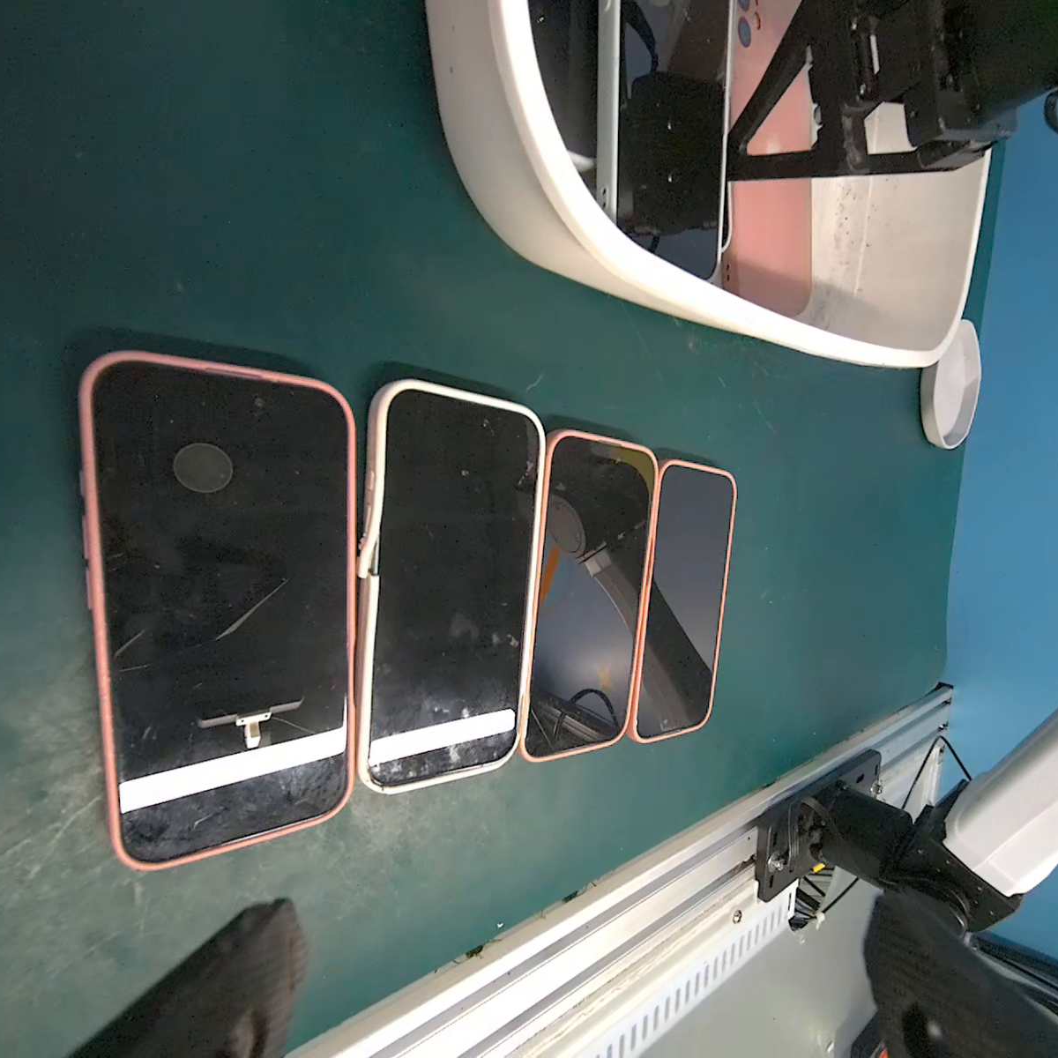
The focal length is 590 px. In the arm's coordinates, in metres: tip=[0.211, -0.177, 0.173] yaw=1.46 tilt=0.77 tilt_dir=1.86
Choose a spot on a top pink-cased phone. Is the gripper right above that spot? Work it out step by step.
Top pink-cased phone: at (770, 255)
Going straight down, the gripper lands at: (296, 650)
Error right in the image ≈ 0.280 m
Error up in the image ≈ 0.167 m
Image right, in the arm's axes = (cos(yaw), sin(yaw)) = (cos(1.46), sin(1.46)) = (0.111, 0.994)
Image up, in the arm's axes = (-sin(yaw), cos(yaw)) = (-0.994, 0.111)
Move = error right × image right + error up × image up = 0.280 × (0.111, 0.994) + 0.167 × (-0.994, 0.111) = (-0.135, 0.297) m
New position = tip + move = (0.211, -0.177) + (-0.135, 0.297) = (0.076, 0.120) m
Distance to move = √((-0.135)² + 0.297²) = 0.326 m
Lined up (within 0.02 m)? 0.326 ≥ 0.02, so no
